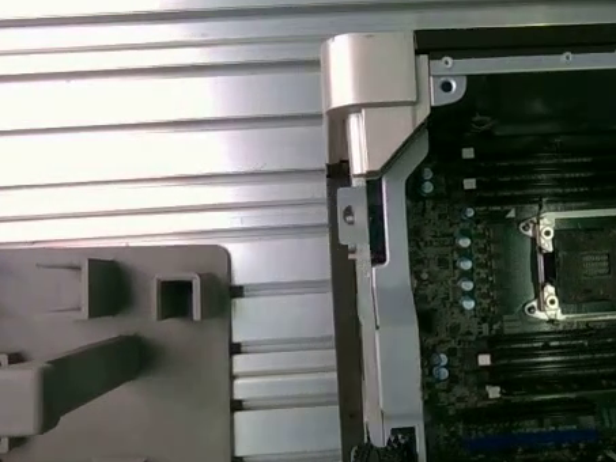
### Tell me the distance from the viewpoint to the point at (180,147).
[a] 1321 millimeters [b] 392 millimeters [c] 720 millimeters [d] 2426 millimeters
b

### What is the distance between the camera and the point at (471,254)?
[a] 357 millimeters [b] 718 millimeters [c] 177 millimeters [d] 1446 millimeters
a

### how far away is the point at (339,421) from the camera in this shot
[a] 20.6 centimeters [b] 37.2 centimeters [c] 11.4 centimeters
b

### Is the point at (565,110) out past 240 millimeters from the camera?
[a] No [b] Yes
b

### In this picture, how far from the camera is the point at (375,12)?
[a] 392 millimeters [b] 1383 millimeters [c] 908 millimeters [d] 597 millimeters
a

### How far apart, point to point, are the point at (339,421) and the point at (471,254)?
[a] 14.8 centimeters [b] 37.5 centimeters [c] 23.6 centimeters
a

